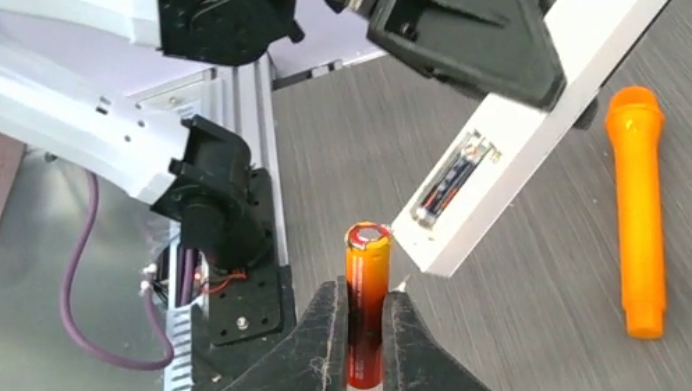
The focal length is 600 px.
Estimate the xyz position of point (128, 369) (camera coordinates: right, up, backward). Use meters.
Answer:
(-0.202, -0.163, -0.562)

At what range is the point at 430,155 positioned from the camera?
614 millimetres

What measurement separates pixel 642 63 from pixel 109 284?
0.597m

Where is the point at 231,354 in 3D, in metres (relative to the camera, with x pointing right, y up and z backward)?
(-0.101, -0.141, -0.533)

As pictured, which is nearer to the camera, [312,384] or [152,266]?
[312,384]

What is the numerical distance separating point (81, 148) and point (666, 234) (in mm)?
467

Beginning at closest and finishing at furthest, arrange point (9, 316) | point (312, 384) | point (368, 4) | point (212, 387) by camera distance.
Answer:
point (312, 384), point (368, 4), point (212, 387), point (9, 316)

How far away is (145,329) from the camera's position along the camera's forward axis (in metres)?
0.585

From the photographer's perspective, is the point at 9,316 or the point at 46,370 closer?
the point at 46,370

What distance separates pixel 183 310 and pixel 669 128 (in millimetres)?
491

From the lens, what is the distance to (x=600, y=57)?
8.65 inches

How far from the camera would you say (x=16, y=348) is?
61.7cm

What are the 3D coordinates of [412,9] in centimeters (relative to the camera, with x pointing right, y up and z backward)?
(2.9, 7.9, -26.1)

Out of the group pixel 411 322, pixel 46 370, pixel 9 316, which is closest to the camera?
pixel 411 322

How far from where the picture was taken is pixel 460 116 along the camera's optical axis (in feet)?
2.089

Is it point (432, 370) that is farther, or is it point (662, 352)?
point (662, 352)

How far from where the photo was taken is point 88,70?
772 millimetres

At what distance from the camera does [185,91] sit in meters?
0.803

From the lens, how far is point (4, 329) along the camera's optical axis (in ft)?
2.099

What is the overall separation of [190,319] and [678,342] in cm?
42.2

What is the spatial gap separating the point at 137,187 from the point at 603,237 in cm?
38.5

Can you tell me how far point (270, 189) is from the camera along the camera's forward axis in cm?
64.0

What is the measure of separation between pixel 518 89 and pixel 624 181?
316 mm
